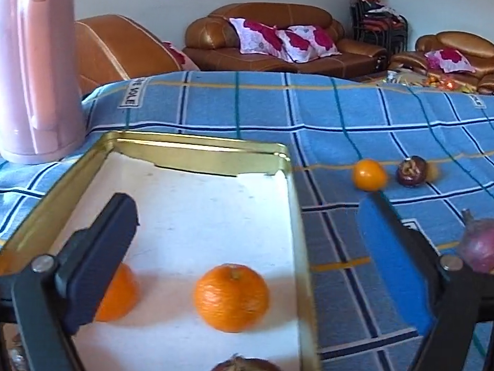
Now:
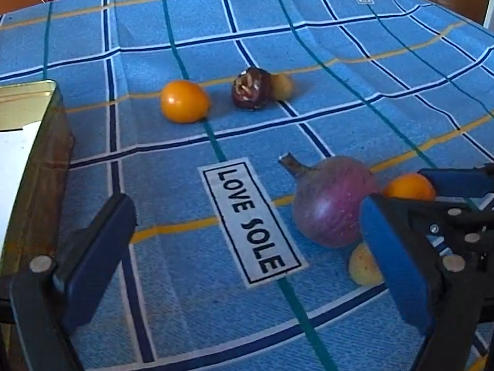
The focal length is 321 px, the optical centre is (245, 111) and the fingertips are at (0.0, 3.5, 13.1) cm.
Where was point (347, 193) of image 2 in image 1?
out of view
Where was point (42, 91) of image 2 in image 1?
[270, 151]
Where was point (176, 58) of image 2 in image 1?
[349, 140]
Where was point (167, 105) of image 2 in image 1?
[359, 176]
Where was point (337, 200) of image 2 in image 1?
[488, 241]
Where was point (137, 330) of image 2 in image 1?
[365, 318]
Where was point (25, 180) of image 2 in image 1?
[297, 219]
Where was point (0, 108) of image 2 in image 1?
[217, 155]
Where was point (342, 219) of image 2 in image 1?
[490, 252]
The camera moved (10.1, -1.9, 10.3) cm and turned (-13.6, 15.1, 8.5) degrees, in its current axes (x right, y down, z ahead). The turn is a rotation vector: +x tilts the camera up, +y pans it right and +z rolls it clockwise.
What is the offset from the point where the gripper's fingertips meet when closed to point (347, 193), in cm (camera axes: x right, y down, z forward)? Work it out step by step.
In image 1: out of view, so can't triangulate
Depth ≈ 15.2 cm
Right of the camera ≈ 5.1 cm
Down from the camera ≈ 4.1 cm
From the fingertips = (right, down, depth) − fingertips = (5.1, 4.1, 15.2) − (0.0, 3.5, 13.1) = (5.1, 0.6, 2.1) cm
Between the fingers? no
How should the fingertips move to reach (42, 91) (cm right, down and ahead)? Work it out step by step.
In image 1: (270, 151)
Lens distortion: too large to triangulate
Depth ≈ 21.7 cm
Right of the camera ≈ -16.1 cm
Down from the camera ≈ -1.6 cm
From the fingertips = (right, down, depth) − fingertips = (-16.1, -1.6, 21.7) − (0.0, 3.5, 13.1) = (-16.1, -5.1, 8.6) cm
Between the fingers? no
